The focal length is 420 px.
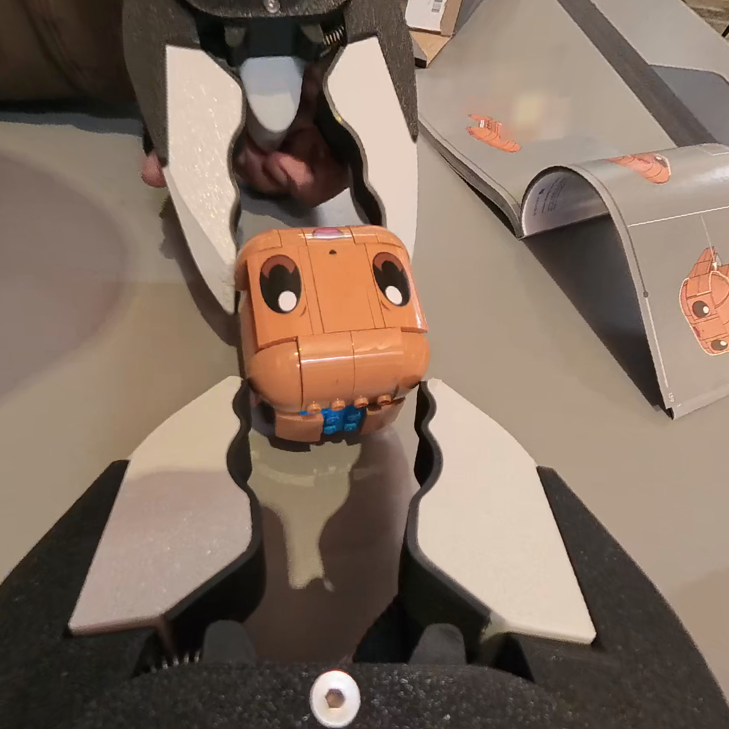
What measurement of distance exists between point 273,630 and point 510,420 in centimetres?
13.6

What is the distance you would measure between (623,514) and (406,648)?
11.3 centimetres

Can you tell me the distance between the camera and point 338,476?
0.17 m

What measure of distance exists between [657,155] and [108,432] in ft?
1.05

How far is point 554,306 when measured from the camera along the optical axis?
0.25 metres

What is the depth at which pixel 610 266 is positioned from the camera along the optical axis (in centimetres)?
28.2

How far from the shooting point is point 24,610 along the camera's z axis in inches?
2.15

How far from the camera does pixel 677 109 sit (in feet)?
1.41

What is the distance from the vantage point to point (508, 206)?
0.28m

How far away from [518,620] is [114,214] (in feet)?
0.85

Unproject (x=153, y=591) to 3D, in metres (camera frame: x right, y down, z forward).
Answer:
(-0.033, 0.036, 0.059)

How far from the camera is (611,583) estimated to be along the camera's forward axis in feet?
0.22

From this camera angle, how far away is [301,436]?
0.482ft

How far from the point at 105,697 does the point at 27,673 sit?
15 mm

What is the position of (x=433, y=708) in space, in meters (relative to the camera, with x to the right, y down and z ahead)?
(0.008, 0.041, 0.046)

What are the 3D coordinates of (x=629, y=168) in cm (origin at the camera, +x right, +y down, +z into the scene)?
(13.9, -10.1, 24.5)

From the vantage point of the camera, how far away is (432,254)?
258 millimetres
